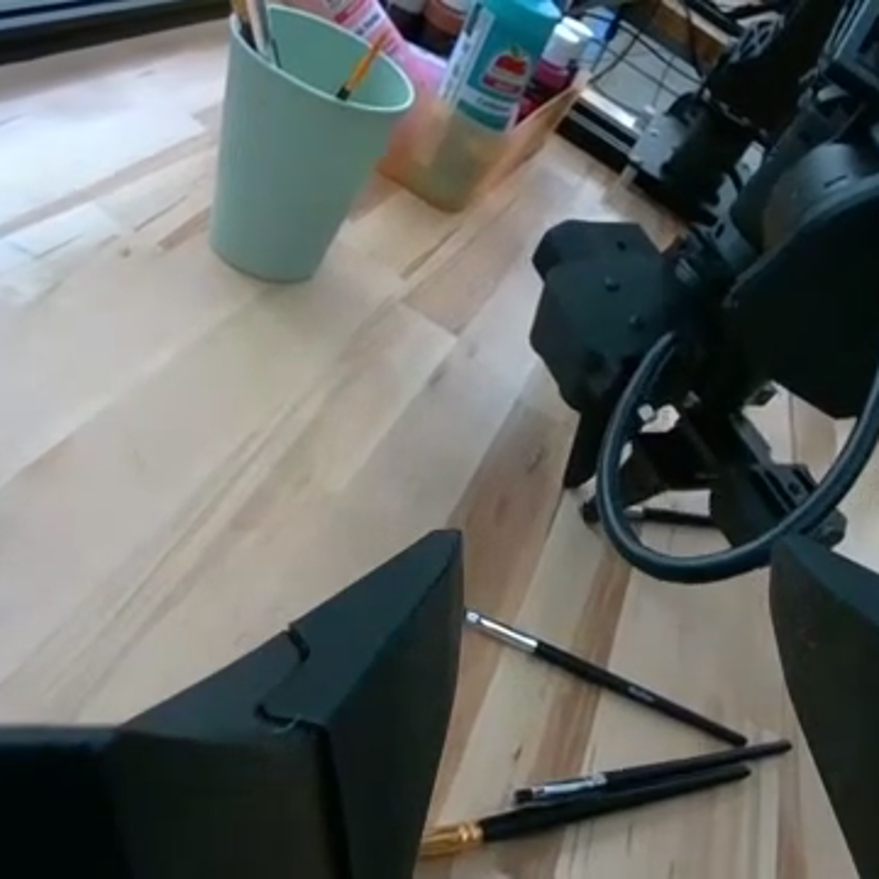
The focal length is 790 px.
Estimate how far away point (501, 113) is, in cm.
49.2
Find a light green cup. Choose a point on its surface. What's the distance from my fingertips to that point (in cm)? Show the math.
Where the fingertips would meet: pixel (623, 584), depth ≈ 11.0 cm
Light green cup: pixel (303, 137), depth ≈ 33.4 cm
Forward = object depth - fingertip depth = 33.4 - 11.0 = 22.4 cm
Right of the fingertips ≈ -11.5 cm
Down from the fingertips ≈ -15.0 cm
Total distance = sqrt(forward^2 + right^2 + down^2) = sqrt(22.4^2 + (-11.5)^2 + (-15.0)^2) = 29.3 cm
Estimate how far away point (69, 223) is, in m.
0.357
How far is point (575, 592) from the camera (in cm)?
35.4
